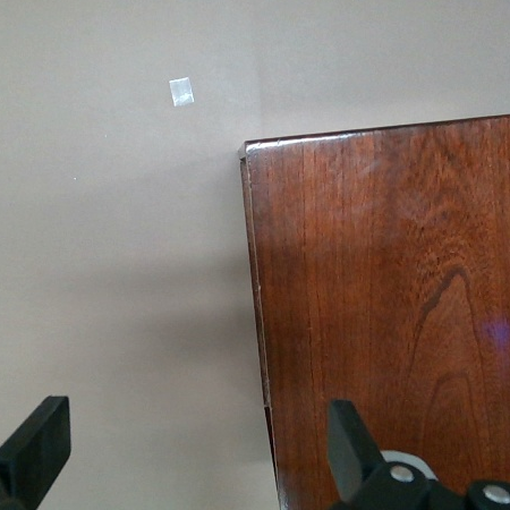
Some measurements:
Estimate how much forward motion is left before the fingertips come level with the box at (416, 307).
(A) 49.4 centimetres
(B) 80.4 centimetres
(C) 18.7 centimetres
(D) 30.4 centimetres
(C)
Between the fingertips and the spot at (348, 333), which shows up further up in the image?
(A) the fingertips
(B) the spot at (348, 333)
(B)
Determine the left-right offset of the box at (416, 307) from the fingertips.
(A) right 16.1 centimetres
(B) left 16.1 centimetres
(A)
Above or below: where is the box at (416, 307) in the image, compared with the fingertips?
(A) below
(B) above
(B)
